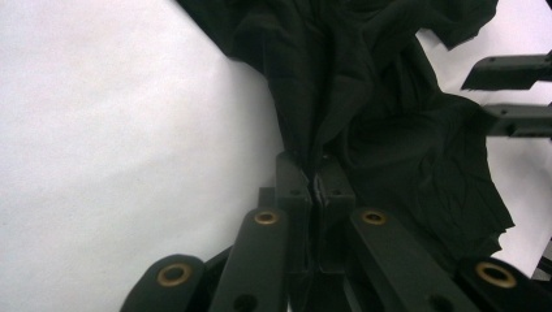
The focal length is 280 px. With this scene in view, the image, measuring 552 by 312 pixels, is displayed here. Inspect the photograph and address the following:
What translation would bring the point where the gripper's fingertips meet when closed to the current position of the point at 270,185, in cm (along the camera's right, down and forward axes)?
(-1.2, 0.5, 1.0)

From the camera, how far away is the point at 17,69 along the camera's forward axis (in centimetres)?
9.5

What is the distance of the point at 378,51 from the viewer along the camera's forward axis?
0.536 ft

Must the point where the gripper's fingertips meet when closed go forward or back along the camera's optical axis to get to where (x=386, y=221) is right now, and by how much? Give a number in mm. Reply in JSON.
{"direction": "back", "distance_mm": 43}

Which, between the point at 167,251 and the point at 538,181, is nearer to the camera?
the point at 167,251

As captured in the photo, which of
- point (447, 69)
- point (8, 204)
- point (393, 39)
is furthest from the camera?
point (447, 69)

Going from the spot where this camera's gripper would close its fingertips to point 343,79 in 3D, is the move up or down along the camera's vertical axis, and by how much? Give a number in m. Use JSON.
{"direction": "up", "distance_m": 0.040}

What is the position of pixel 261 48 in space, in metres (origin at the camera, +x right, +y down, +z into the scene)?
(-0.006, -0.045, 0.118)

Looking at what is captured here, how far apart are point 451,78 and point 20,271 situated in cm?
27.3

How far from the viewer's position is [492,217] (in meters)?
0.183

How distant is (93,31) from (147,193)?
6.7 cm

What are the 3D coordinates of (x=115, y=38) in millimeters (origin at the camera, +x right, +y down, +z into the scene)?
(-64, -47, 112)

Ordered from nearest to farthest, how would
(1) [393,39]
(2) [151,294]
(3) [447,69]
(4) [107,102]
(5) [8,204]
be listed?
(2) [151,294], (5) [8,204], (4) [107,102], (1) [393,39], (3) [447,69]

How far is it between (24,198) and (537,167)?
350 millimetres

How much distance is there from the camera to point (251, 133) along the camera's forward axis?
0.423ft

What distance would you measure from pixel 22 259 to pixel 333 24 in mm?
153

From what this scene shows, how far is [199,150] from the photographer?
0.116 meters

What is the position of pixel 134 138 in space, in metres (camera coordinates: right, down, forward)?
(-0.053, -0.007, 0.106)

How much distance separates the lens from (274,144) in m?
0.132

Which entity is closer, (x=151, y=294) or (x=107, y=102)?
(x=151, y=294)

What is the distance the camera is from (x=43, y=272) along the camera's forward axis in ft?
0.276

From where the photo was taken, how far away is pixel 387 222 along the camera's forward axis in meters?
0.070

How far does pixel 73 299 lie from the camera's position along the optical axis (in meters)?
0.086

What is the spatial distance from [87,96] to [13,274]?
0.198 ft

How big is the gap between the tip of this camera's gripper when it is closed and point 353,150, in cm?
4.0

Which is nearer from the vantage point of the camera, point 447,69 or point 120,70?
point 120,70

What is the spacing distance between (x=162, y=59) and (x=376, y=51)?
0.384 feet
